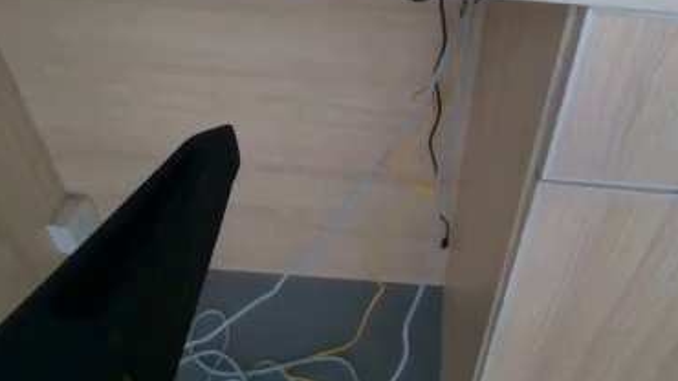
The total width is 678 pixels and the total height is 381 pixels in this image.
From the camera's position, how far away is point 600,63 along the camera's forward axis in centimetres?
32.1

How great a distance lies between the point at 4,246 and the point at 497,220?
88.0 centimetres

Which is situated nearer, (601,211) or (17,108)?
(601,211)

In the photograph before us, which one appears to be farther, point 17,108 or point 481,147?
point 17,108

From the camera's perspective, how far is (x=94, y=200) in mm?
1245

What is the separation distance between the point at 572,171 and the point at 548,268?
105mm

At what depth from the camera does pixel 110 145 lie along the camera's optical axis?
44.43 inches

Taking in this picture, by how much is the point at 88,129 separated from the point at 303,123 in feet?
1.219

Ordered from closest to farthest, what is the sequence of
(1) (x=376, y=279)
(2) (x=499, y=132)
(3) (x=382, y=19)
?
(2) (x=499, y=132)
(3) (x=382, y=19)
(1) (x=376, y=279)

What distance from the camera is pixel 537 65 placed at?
1.308ft

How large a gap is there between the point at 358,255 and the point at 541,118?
0.907 m

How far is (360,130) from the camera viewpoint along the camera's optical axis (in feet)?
3.341

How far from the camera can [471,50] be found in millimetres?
860

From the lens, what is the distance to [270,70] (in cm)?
96.2

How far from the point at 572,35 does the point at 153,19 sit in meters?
0.744

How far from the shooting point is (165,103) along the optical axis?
1.040 metres

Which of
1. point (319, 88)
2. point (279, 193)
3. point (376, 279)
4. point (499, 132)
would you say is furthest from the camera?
point (376, 279)

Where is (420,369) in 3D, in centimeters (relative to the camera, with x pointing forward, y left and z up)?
(117.1, -16.0, -34.2)

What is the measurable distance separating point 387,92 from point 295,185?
0.283 m

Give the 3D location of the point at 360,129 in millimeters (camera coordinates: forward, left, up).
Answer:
(1015, -38, 103)

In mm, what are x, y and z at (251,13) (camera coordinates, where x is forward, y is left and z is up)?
(894, 122, 256)

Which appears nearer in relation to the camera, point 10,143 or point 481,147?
point 481,147

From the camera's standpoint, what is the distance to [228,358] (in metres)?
1.230
